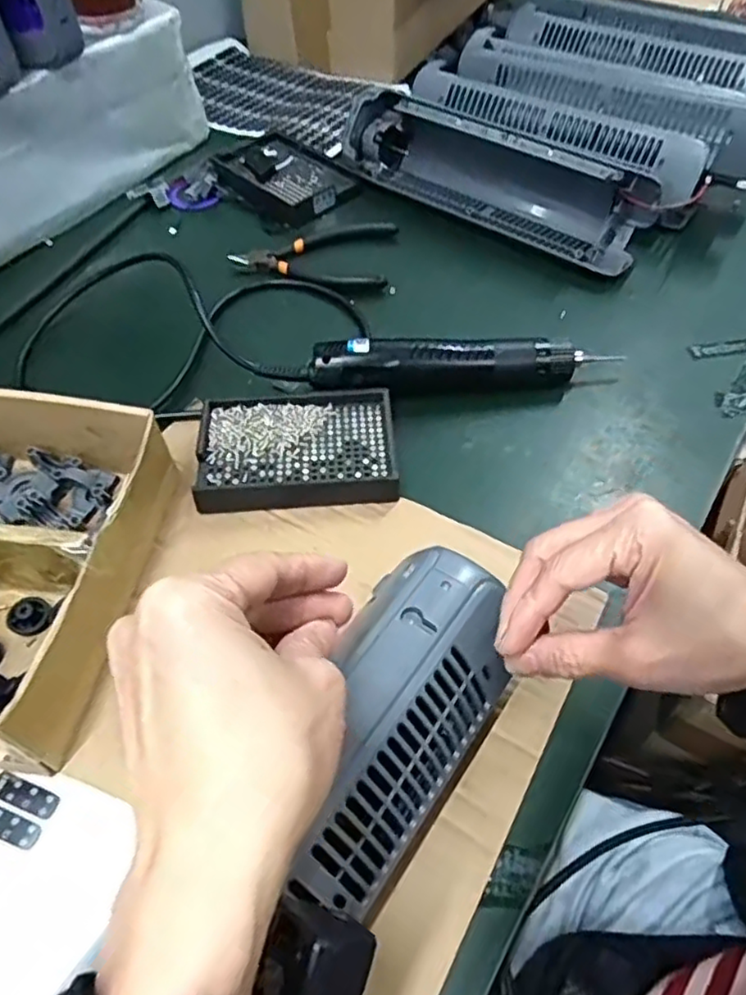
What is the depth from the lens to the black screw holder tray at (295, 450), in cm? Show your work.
Edge pixels: (195, 456), (394, 444)
True size parallel to the image plane ≈ 14.0 cm
Size in pixels = √((394 - 195)² + (456 - 444)²) = 199 px
Focal length ≈ 660 px
Depth = focal length × true size / size in pixels = 660 × 14.0 / 199 = 46.4 cm
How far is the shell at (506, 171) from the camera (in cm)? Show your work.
Edge pixels: (347, 120), (632, 236)
True size parallel to the image plane ≈ 29.6 cm
Size in pixels = √((632 - 347)² + (236 - 120)²) = 308 px
Depth = focal length × true size / size in pixels = 660 × 29.6 / 308 = 63.4 cm
